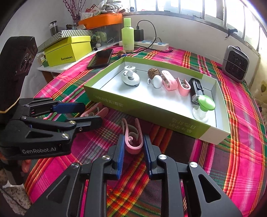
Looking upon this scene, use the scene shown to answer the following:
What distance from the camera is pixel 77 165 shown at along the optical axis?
63mm

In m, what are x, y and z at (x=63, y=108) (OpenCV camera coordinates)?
(-0.113, -0.006, 0.140)

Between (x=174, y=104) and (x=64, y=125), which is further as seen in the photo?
(x=174, y=104)

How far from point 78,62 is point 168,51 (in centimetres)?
39.4

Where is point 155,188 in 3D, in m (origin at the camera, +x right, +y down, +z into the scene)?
(0.026, 0.087, 0.090)

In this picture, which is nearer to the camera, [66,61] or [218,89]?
[218,89]

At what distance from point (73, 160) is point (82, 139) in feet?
0.12

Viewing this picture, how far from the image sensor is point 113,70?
0.22 m

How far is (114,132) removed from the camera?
0.467 feet

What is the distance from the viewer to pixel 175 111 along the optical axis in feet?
0.52

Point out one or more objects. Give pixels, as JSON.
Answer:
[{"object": "cloth", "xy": [234, 150]}]

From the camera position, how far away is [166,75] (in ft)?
0.62

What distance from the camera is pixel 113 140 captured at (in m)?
0.14

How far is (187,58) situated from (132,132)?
389mm

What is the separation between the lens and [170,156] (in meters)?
0.12

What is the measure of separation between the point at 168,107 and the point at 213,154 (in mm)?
109

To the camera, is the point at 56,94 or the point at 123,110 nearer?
the point at 123,110

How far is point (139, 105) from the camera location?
13.0 cm
